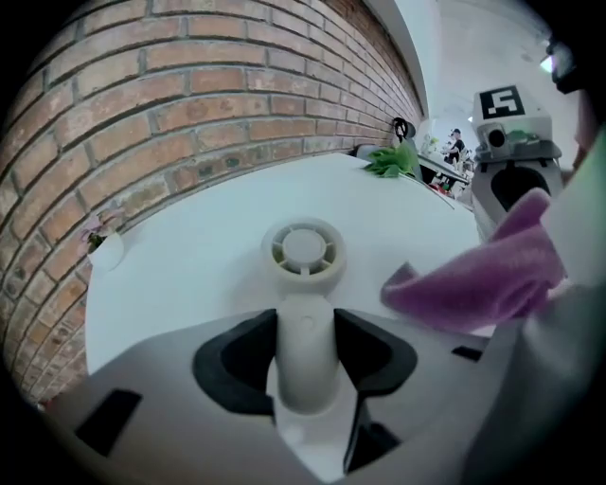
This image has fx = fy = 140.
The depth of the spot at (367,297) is 128 millimetres.
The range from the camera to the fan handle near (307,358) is 71 millimetres.
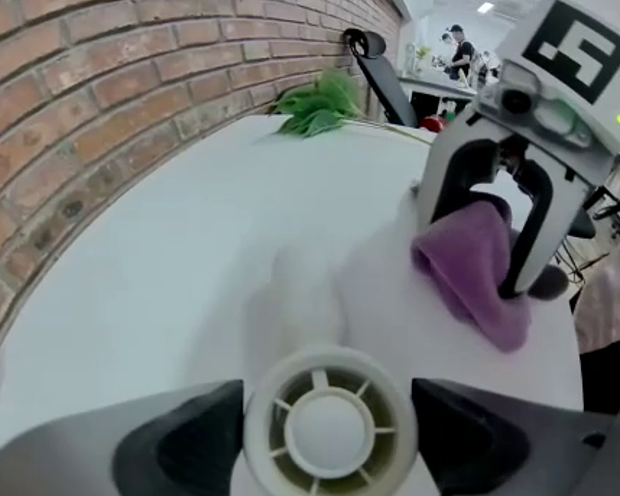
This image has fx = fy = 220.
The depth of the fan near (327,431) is 68 millimetres.
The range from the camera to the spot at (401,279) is 155 millimetres.
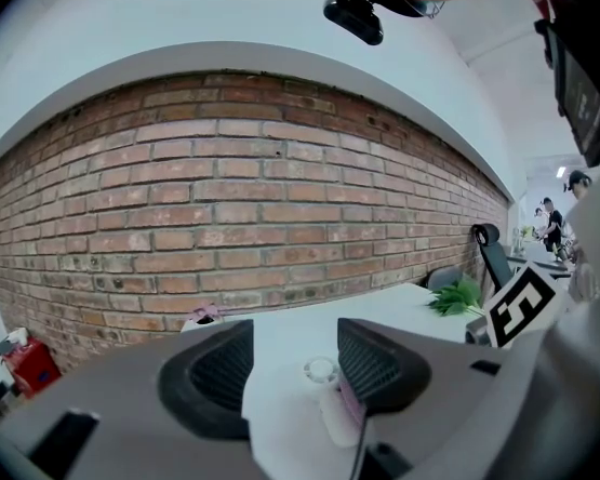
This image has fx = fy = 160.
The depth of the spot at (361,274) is 524 millimetres.
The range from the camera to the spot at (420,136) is 583 millimetres.
